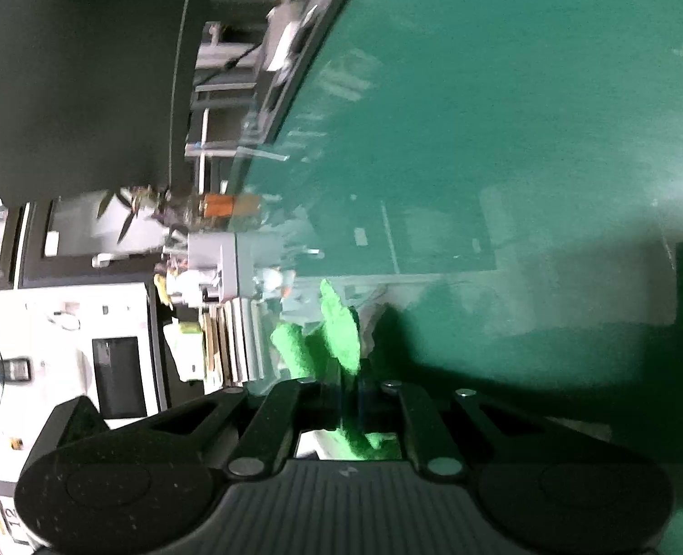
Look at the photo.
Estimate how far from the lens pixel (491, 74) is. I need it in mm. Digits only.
110
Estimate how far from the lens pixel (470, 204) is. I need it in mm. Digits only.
131
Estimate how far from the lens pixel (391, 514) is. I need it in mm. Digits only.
42
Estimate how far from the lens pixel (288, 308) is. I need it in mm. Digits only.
348
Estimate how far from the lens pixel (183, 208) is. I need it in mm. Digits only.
723
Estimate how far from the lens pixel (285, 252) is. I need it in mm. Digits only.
353
